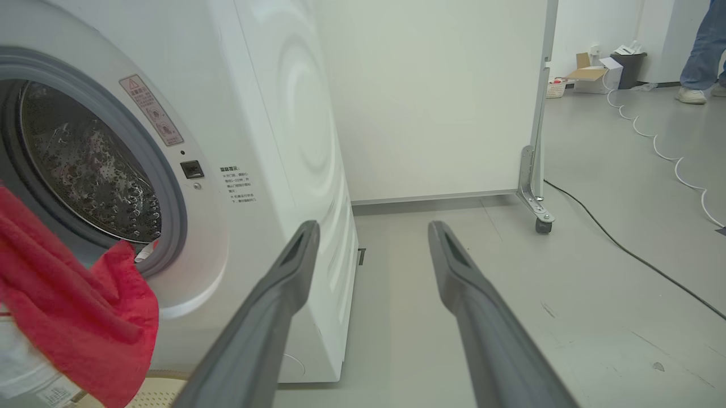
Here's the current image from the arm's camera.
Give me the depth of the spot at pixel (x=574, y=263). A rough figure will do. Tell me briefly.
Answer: About 72 centimeters.
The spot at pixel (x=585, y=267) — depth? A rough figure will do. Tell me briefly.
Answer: Approximately 71 centimeters.
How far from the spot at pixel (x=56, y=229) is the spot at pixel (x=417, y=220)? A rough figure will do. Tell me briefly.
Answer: Roughly 92 centimeters.
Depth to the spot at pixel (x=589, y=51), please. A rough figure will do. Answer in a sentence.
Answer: The depth is 282 centimeters.
